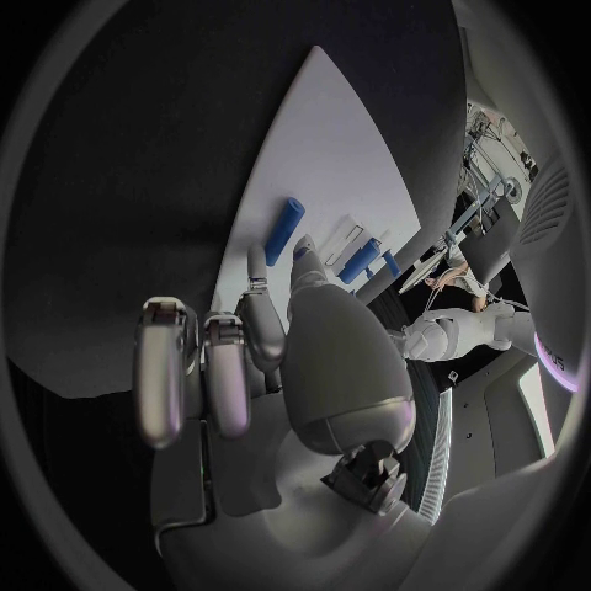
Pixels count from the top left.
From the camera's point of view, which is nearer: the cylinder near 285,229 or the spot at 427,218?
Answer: The cylinder near 285,229
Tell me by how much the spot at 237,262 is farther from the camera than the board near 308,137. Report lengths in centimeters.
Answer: 5.7 centimeters
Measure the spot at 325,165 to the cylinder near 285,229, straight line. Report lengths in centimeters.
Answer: 5.0 centimeters
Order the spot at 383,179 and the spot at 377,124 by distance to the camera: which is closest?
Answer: The spot at 377,124
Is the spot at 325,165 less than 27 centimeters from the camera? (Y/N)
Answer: Y
